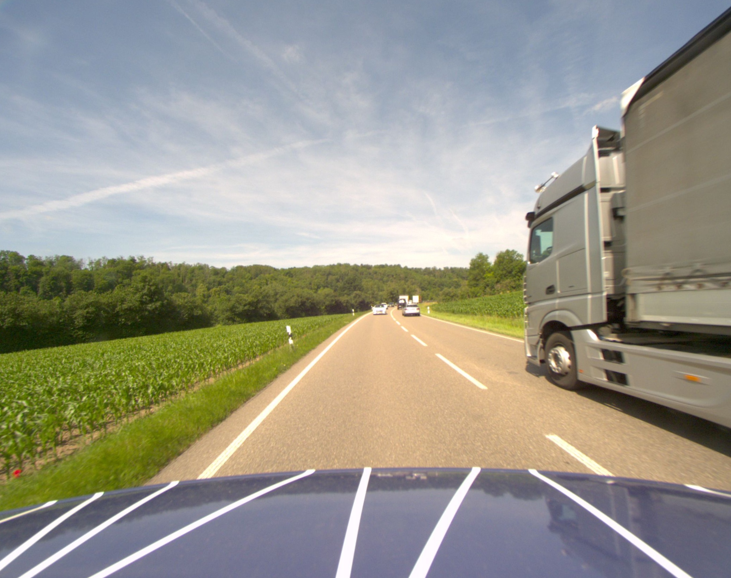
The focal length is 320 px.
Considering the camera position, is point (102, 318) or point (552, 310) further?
point (102, 318)

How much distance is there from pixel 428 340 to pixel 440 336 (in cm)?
187

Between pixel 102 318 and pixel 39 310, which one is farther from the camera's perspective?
pixel 102 318

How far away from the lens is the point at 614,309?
4095 mm

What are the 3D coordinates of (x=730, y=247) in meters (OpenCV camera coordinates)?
(3.18, -0.35, 2.80)

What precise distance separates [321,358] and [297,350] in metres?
1.91

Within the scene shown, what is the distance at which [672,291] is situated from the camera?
3305mm

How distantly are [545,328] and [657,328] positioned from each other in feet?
40.3

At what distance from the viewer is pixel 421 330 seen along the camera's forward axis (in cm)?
1836

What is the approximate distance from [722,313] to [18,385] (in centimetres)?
1784

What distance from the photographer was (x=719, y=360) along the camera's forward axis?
3109mm

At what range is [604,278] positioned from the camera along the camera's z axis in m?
4.33

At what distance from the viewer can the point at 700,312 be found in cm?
293

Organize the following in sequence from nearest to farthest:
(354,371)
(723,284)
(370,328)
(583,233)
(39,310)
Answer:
1. (723,284)
2. (583,233)
3. (354,371)
4. (370,328)
5. (39,310)

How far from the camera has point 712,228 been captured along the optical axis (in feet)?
9.60

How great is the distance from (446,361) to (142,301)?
231 ft

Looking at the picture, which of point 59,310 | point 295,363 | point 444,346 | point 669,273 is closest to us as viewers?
point 669,273

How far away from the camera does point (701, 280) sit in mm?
2995

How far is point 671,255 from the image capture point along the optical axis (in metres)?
3.30

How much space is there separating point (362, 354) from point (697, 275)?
8628mm

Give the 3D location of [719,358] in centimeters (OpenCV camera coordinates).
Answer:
(346, 68, 308)

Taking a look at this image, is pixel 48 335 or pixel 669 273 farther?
pixel 48 335

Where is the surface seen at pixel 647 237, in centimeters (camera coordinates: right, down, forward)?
(318, -57, 364)
